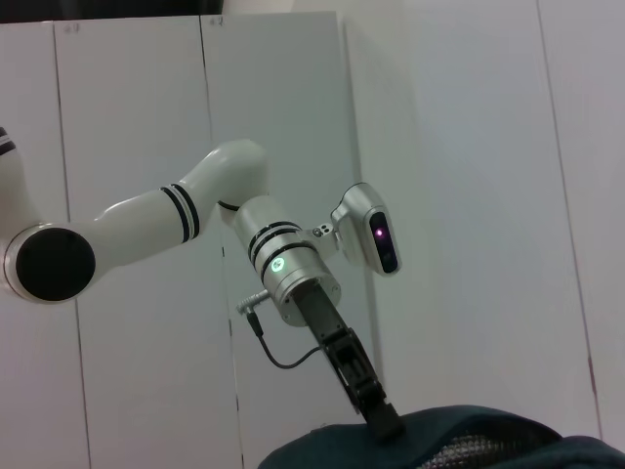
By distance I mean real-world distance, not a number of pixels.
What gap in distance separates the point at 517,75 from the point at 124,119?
947mm

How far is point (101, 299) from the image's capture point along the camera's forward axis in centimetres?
137.2

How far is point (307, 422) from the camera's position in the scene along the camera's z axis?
140.2cm

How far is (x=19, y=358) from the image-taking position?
4.404ft

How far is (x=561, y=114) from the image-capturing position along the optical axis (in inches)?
27.66

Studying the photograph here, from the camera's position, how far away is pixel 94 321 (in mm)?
1368

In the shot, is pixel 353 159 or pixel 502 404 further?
pixel 353 159

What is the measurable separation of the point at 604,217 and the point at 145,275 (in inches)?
40.74

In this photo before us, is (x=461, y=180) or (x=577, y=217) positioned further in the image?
(x=461, y=180)

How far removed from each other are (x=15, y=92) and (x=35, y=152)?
0.146m

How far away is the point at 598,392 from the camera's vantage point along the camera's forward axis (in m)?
0.692

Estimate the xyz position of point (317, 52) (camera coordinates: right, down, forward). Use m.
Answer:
(-0.002, -0.453, 1.456)

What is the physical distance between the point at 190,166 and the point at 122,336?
1.399ft

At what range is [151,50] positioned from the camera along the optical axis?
1415mm

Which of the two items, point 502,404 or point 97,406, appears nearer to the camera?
point 502,404

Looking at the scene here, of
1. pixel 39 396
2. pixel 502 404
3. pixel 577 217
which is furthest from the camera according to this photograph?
pixel 39 396

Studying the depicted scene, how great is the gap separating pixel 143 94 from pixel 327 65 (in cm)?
44.7

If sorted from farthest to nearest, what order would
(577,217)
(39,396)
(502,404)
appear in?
(39,396) → (502,404) → (577,217)

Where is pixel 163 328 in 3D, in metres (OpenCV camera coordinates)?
(-0.363, 0.215, 1.387)

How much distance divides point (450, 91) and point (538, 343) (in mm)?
409

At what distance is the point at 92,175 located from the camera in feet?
4.521

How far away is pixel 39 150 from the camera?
4.464 ft

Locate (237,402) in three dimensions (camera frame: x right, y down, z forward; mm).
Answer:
(-191, 389, 1396)
